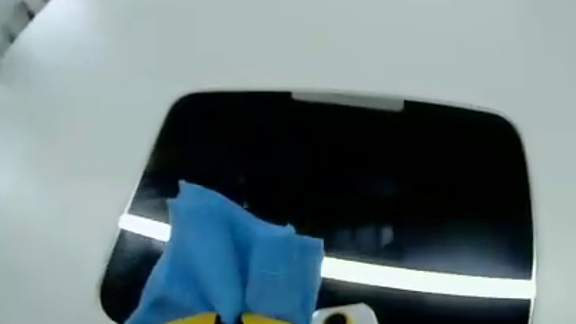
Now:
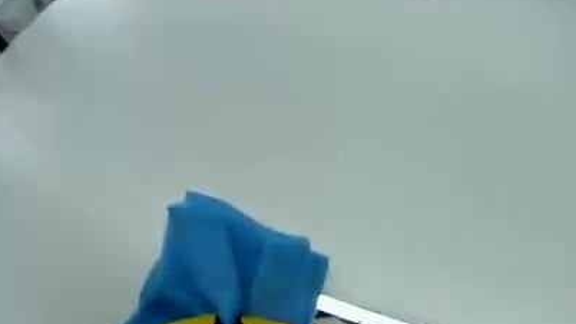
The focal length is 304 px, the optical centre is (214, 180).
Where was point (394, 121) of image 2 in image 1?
[289, 4]
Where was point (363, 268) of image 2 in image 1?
[273, 74]
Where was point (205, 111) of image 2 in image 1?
[163, 34]
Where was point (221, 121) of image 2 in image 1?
[174, 36]
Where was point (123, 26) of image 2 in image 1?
[99, 12]
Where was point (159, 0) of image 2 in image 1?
out of view
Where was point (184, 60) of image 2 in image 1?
[146, 16]
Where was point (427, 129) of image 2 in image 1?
[314, 2]
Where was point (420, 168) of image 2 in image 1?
[308, 20]
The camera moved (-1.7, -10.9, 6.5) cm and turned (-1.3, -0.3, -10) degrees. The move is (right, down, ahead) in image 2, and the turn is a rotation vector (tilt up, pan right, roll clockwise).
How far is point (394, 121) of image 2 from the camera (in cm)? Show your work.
Same point in image 1: (289, 4)
Lens distortion: too large to triangulate
Estimated depth ≈ 15.7 cm
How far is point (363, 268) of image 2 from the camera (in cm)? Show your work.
Same point in image 1: (273, 74)
Lens distortion: too large to triangulate
Estimated depth ≈ 12.5 cm
